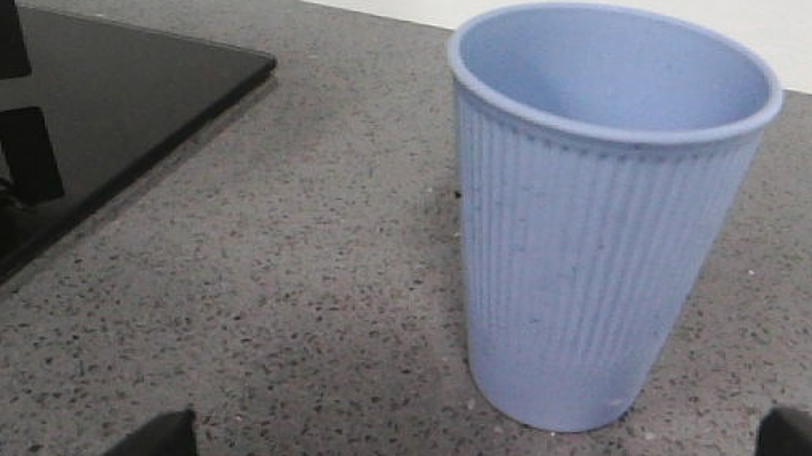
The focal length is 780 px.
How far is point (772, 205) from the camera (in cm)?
36.0
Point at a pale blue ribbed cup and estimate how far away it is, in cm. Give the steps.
Position in the image: (555, 85)
Opposite edges: (470, 369), (645, 11)
Span in the image = sqrt((645 - 470)^2 + (369 - 11)^2) = 398 px
Physical span ≈ 11.8 cm
Depth = focal length * physical span / span in the image = 780 * 11.8 / 398 = 23.1 cm
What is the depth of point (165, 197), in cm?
32.1
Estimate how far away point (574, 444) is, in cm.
23.3
